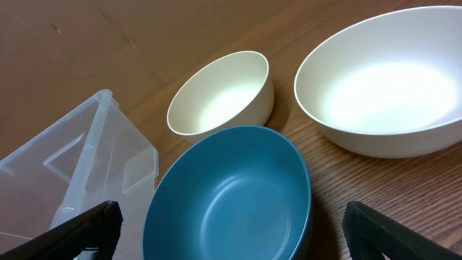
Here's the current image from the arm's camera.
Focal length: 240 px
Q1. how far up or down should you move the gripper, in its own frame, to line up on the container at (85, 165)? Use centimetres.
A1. 5.6 centimeters down.

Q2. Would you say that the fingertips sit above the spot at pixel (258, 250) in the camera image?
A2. Yes.

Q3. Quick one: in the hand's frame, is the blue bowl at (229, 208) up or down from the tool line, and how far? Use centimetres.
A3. 12.1 centimeters down.

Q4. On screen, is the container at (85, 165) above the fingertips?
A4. Yes.

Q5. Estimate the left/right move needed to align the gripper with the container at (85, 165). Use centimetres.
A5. 14.2 centimeters to the left.

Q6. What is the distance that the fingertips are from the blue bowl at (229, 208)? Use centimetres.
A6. 18.0 centimeters.

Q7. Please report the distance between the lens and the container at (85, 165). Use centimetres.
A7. 22.8 centimeters.

